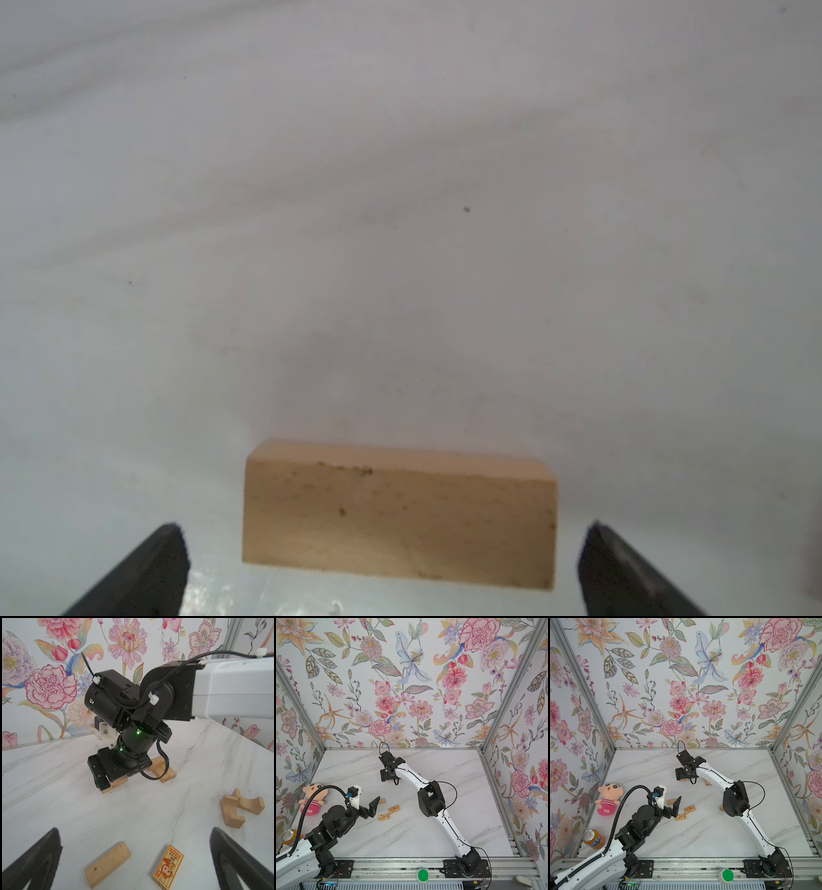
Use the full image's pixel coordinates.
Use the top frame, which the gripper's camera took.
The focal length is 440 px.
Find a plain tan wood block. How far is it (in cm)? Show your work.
Pixel: (400, 514)
Endpoints: (243, 499), (557, 525)
Size in the image = sqrt((557 - 243)^2 + (525 - 499)^2) = 315 px
Real size ≈ 7.2 cm
Depth = focal length * real size / size in the image = 440 * 7.2 / 315 = 10.1 cm
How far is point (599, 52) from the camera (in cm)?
11.4
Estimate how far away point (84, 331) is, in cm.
12.5
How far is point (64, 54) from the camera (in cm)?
12.7
